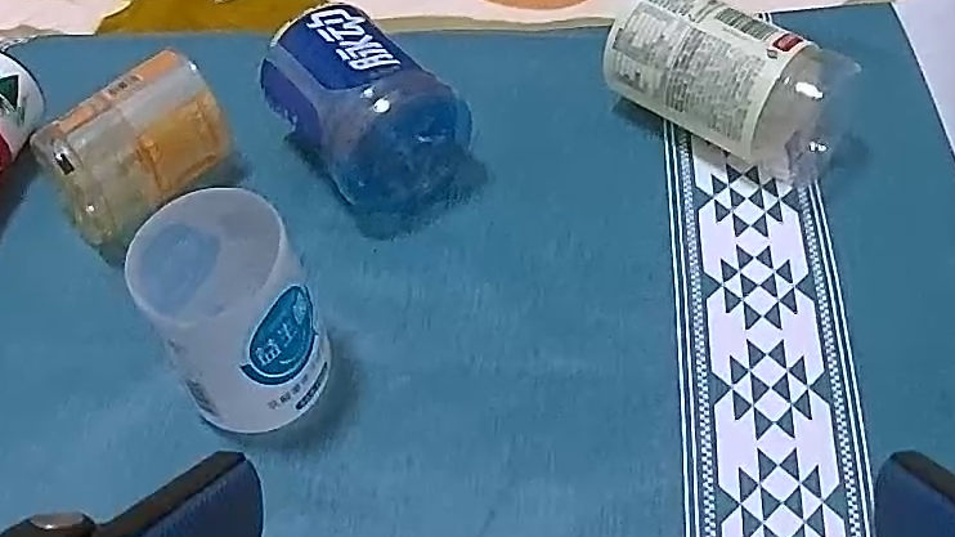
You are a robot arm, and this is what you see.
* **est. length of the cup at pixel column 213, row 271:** 9.0 centimeters
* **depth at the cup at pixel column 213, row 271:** 32.8 centimeters
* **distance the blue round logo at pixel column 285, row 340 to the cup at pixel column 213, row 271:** 4.1 centimeters
